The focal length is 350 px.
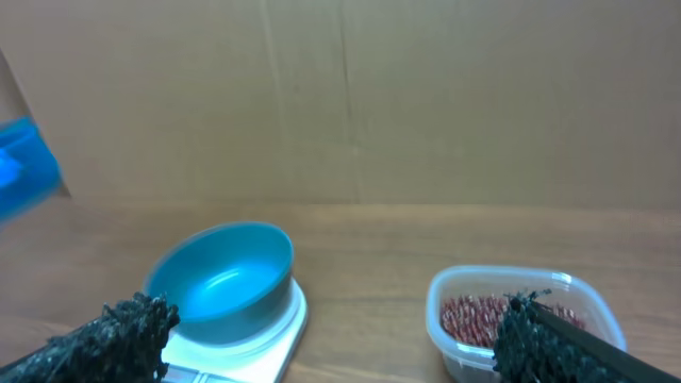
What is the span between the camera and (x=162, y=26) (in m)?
0.651

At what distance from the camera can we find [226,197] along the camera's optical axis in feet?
2.620

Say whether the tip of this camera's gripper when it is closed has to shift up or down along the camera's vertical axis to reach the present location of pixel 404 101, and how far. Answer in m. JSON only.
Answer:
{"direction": "up", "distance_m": 0.186}

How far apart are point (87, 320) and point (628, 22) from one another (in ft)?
2.841

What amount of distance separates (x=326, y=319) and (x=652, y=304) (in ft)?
1.252

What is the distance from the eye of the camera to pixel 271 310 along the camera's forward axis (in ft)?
1.221

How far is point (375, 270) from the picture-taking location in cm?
51.4

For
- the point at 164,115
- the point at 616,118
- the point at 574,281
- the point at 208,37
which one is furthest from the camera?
the point at 164,115

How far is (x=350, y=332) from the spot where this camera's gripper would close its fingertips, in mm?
351

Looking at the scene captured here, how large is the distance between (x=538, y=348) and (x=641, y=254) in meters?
0.538

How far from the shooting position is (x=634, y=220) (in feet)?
1.758

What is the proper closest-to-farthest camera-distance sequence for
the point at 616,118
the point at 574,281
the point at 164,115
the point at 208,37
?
the point at 574,281
the point at 616,118
the point at 208,37
the point at 164,115

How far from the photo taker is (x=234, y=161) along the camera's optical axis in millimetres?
747

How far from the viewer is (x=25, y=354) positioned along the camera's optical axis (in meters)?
0.451

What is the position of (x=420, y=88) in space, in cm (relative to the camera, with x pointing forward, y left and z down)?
(57.8, -14.0, -16.9)

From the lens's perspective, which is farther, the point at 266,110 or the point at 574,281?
the point at 266,110

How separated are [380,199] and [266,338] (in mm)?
382

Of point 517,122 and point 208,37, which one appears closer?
point 517,122

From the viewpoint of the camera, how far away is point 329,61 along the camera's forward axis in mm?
599

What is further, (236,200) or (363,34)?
(236,200)

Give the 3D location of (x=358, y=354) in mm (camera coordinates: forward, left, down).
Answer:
(388, -23, 187)

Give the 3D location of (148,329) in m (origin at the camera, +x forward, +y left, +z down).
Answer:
(0.085, 0.047, 0.035)

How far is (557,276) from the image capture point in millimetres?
356

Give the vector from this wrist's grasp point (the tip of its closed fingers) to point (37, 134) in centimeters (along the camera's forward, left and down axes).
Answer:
(19.1, 25.1, -8.1)

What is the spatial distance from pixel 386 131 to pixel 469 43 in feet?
0.633

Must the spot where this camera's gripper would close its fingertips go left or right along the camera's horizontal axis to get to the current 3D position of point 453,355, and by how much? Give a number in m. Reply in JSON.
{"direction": "right", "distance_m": 0.102}

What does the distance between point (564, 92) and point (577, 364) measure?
575mm
